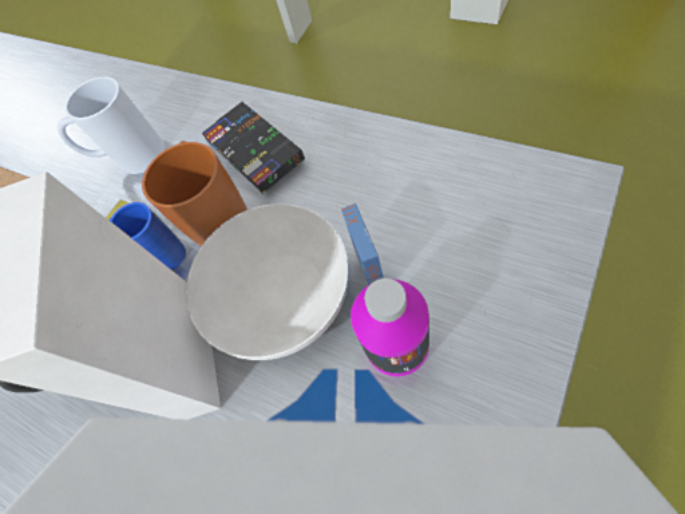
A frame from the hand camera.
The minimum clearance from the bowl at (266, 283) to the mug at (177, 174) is 0.6 cm.
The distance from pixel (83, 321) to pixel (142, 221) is 24.6 cm.
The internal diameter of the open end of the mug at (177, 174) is 7.8 cm.
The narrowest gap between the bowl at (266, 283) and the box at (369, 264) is 1.0 cm.
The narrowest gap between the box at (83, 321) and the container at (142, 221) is 4.7 cm.
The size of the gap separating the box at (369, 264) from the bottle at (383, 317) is 2.4 cm.
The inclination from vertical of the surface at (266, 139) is 90°.
